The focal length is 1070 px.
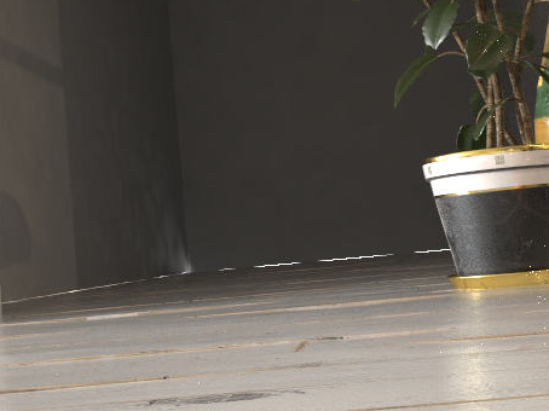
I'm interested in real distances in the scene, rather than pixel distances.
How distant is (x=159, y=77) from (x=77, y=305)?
5.03m

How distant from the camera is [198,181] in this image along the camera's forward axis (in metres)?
8.98

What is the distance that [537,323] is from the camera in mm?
1347

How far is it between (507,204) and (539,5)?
4.01 metres

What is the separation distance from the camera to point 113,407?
930 millimetres

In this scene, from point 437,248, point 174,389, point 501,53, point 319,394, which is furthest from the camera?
point 437,248

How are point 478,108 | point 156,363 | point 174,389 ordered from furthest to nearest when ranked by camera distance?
point 478,108 → point 156,363 → point 174,389

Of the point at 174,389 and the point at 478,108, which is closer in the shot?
the point at 174,389

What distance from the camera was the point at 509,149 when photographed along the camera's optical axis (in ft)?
7.30

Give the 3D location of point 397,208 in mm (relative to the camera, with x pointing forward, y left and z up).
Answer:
(8809, -1016, -24)

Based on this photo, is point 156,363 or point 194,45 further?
point 194,45

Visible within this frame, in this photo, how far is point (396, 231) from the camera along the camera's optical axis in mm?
8799

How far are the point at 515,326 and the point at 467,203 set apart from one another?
3.22 feet

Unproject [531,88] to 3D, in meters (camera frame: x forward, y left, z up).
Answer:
(6.57, -1.60, 0.73)

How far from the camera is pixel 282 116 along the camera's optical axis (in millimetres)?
8930

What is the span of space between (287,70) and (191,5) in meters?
0.99

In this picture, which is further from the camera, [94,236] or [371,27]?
[371,27]

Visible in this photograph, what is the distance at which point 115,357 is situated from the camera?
1.44m

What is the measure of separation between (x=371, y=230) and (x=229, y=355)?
7.56 m

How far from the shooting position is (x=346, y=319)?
1.72m

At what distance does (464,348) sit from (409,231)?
771 centimetres

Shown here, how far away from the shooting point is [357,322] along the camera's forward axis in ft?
5.45

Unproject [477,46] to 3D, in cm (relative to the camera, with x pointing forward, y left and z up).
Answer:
(226, -43, 34)
